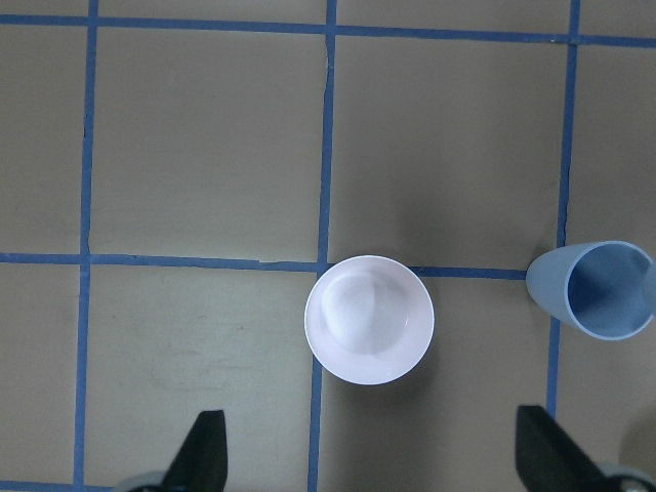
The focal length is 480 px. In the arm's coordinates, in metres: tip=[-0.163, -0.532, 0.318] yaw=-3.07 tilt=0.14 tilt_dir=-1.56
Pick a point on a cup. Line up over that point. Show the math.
Cup: at (588, 284)
Going straight down, the gripper lands at: (343, 313)
Error right in the picture ≈ 0.235 m
Error up in the picture ≈ 0.026 m
Picture right, in the arm's axes = (cos(yaw), sin(yaw)) = (cos(-3.07), sin(-3.07)) = (-0.997, -0.072)
Picture up, in the arm's axes = (-sin(yaw), cos(yaw)) = (0.072, -0.997)
Move = error right * picture right + error up * picture up = 0.235 * (-0.997, -0.072) + 0.026 * (0.072, -0.997) = (-0.232, -0.043) m
Target = tip + move = (-0.163, -0.532) + (-0.232, -0.043) = (-0.395, -0.575) m
Distance to move = sqrt((-0.232)^2 + (-0.043)^2) = 0.236 m
Lined up already (within 0.02 m)? 0.236 >= 0.02, so no
